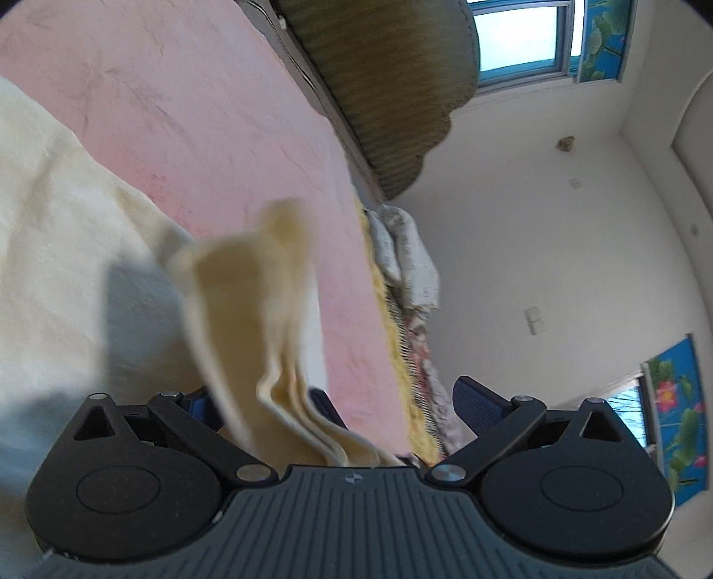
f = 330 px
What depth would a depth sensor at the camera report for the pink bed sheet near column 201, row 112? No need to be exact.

24 centimeters

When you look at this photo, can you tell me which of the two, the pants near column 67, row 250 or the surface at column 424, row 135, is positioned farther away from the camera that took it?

the surface at column 424, row 135

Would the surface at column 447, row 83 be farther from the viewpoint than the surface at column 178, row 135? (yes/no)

yes

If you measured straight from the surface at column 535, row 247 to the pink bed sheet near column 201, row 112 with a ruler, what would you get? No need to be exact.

212 centimeters

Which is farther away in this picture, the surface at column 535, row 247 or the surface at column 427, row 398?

the surface at column 535, row 247

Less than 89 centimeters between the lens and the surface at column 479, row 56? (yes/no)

no

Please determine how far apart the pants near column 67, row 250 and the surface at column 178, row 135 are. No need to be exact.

14 centimeters

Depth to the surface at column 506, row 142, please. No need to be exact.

189 centimeters

